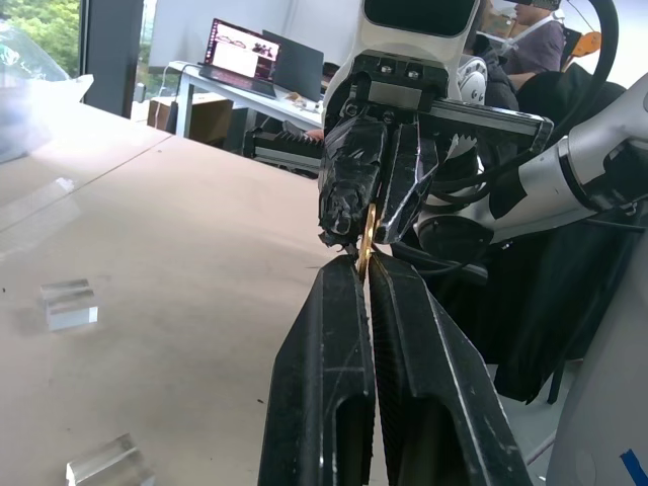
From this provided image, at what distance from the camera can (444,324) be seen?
69 mm

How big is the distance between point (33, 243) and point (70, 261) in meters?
0.04

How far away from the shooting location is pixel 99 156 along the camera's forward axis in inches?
19.91

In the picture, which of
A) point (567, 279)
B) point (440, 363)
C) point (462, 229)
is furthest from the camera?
point (567, 279)

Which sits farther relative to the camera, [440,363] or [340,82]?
[340,82]

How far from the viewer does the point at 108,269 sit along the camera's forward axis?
32.6 cm

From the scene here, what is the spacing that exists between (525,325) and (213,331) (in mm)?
805

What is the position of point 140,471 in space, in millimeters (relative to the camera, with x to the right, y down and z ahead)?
(-91, 111, 195)

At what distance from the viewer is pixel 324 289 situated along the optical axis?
75mm

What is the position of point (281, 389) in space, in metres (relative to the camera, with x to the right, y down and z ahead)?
(-0.007, 0.022, 0.061)

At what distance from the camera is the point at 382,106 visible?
139mm

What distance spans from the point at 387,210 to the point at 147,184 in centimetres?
44.6

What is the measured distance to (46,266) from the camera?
30.7 centimetres

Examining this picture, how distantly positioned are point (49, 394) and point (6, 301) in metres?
0.09

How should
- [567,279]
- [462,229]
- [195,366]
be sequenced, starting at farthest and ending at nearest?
[567,279] > [462,229] > [195,366]

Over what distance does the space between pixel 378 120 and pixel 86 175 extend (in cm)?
43.3

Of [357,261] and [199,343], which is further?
[199,343]

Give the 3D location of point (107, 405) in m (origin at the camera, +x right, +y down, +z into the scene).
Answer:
(-0.124, 0.091, 0.226)

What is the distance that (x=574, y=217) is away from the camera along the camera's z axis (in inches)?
12.00

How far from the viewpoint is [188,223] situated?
1.417ft

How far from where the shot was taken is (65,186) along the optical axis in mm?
420

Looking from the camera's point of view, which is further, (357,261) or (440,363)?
(357,261)

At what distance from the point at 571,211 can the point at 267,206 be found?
35.5 cm
